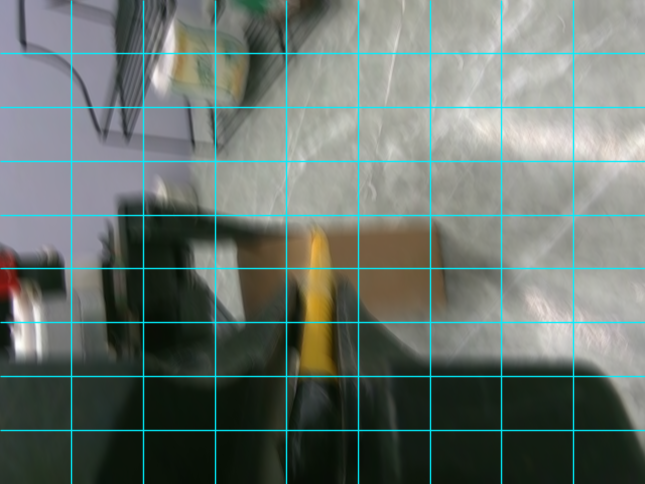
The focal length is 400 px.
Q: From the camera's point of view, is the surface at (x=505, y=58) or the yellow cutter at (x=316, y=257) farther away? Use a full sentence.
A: Looking at the yellow cutter at (x=316, y=257) and the surface at (x=505, y=58), the one further back is the surface at (x=505, y=58).
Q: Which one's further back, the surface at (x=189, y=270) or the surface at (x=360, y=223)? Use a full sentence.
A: Seen from the camera, of the surface at (x=189, y=270) and the surface at (x=360, y=223) the further one is the surface at (x=360, y=223).
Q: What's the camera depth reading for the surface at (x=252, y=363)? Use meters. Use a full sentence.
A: The surface at (x=252, y=363) sits 0.073m from the camera.
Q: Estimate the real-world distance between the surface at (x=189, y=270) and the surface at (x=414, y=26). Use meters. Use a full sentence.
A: The distance of the surface at (x=189, y=270) from the surface at (x=414, y=26) is about 0.251m.
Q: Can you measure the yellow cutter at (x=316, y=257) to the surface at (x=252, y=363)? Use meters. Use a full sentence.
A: The segment joining the yellow cutter at (x=316, y=257) and the surface at (x=252, y=363) has a length of 0.094m.
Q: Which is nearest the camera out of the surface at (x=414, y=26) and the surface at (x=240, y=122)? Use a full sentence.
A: Depth-wise, of the surface at (x=414, y=26) and the surface at (x=240, y=122), the nearer is the surface at (x=414, y=26).
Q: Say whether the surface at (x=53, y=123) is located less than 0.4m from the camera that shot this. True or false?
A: False
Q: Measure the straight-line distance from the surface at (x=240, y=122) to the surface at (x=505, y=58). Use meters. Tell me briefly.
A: Straight-line distance, the surface at (x=240, y=122) to the surface at (x=505, y=58): 0.397m.
